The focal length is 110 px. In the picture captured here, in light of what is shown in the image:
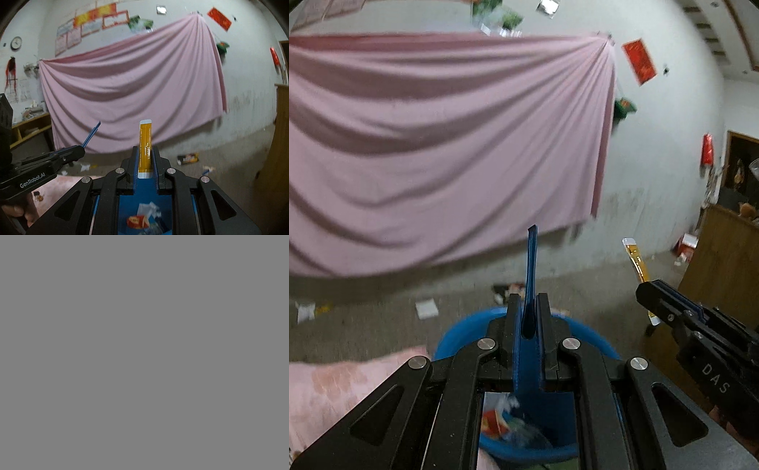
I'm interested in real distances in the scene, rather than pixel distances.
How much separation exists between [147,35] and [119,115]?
758 mm

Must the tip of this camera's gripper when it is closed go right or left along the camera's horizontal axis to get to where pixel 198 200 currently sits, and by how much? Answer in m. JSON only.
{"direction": "right", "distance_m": 0.037}

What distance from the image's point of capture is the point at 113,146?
93.7 cm

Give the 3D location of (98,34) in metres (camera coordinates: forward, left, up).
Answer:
(0.792, 0.446, 0.860)

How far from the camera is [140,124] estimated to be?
0.147 m

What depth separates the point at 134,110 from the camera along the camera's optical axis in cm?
91.4

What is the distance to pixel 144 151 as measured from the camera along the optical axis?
121 mm

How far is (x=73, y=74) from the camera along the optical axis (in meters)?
0.833

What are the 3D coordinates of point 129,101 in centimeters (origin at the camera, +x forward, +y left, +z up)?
(90.7, 11.4, 15.6)

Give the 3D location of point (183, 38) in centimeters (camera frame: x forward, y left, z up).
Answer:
(75.9, -36.6, 74.2)

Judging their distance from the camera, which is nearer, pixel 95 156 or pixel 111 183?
pixel 111 183

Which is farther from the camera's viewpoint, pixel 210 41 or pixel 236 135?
pixel 236 135

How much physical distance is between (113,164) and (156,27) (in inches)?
58.34

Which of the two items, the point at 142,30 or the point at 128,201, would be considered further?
the point at 142,30

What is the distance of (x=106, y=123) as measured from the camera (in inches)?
36.26

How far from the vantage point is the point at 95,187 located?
0.063 meters

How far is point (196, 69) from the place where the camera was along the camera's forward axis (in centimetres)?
80.6

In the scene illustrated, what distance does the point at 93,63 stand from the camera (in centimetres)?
81.2

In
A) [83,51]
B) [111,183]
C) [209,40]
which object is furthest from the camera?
[83,51]

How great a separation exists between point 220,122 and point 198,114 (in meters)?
0.370

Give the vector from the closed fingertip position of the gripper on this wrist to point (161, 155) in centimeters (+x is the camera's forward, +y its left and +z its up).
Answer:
(95.0, -18.8, -31.5)

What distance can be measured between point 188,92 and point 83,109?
3.031 feet

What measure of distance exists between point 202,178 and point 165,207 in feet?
1.408

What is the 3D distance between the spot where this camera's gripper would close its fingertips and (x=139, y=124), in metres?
0.794

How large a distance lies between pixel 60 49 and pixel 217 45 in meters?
1.686

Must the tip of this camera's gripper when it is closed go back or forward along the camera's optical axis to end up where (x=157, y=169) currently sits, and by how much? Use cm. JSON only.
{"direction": "back", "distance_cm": 4.6}

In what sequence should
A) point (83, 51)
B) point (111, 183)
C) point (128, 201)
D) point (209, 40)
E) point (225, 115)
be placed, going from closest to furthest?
1. point (111, 183)
2. point (128, 201)
3. point (209, 40)
4. point (83, 51)
5. point (225, 115)
